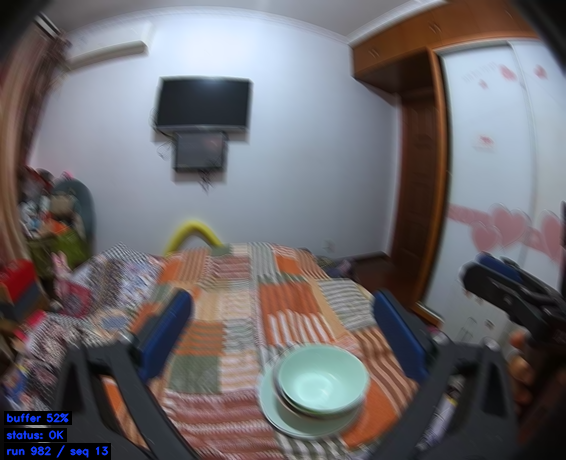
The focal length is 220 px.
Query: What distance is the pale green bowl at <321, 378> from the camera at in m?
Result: 0.32 meters
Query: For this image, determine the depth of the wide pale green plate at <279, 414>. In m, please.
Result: 0.26 meters
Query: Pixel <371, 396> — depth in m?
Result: 0.30 meters
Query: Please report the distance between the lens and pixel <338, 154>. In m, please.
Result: 1.98 meters
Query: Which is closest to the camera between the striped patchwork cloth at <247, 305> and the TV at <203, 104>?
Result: the striped patchwork cloth
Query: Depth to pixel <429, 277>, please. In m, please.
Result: 1.29 meters
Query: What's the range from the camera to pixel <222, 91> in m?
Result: 1.40 meters
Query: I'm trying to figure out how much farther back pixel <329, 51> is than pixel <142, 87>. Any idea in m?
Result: 0.46 meters
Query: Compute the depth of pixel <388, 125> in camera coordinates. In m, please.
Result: 2.14 meters
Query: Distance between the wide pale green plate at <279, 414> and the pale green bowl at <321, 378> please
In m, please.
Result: 0.10 meters
